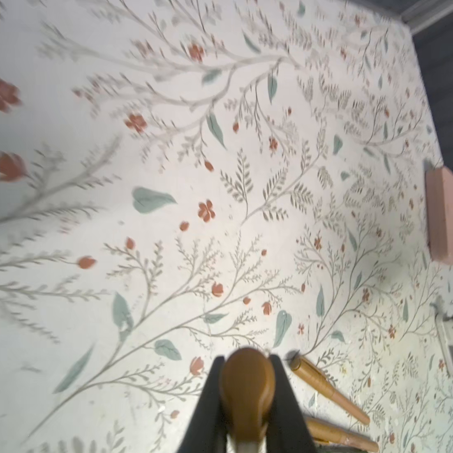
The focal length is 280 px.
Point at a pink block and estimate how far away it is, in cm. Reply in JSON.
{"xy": [445, 237], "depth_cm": 46.9}
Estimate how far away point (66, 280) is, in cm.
16.2
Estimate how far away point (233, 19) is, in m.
0.275
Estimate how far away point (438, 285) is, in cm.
48.5
